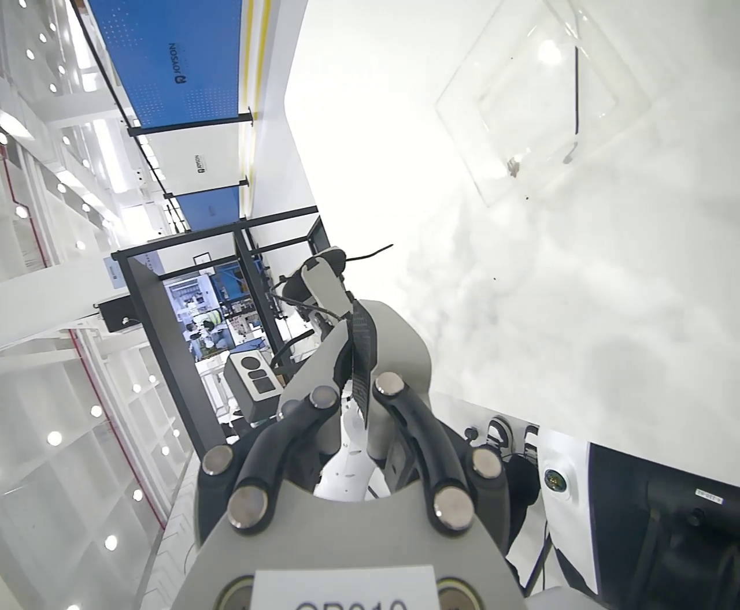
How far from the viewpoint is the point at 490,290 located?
27.9 cm

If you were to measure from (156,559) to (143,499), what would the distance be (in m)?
0.771

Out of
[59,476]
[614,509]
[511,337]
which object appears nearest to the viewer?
[511,337]

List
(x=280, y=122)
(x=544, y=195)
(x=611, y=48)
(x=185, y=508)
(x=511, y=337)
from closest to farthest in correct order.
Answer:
(x=611, y=48) < (x=544, y=195) < (x=511, y=337) < (x=280, y=122) < (x=185, y=508)

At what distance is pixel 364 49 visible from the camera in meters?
0.315

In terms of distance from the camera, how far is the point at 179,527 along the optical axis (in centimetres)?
379.3

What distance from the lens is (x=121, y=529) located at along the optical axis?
3.096 m

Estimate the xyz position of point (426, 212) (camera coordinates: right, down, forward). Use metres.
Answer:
(0.083, -0.114, 0.322)

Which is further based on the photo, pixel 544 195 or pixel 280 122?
pixel 280 122

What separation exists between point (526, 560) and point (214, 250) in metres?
4.172

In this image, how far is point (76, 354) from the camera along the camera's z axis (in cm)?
330.9

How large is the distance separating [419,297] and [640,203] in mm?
259

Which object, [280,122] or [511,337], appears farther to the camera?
[280,122]

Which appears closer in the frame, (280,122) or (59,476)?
(280,122)

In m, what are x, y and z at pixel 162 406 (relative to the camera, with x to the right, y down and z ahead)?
(-3.242, 1.621, 4.738)

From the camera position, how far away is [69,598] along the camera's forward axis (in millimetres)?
2038

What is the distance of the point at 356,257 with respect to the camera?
512 millimetres

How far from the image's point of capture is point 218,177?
3399 millimetres

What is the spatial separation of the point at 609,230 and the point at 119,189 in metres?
5.917

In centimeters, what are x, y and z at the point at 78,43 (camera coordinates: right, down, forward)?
(-335.2, -332.3, 290.6)

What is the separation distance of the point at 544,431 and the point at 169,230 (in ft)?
17.954

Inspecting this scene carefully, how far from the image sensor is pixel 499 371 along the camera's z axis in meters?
0.305

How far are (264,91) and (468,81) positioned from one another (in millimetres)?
2846
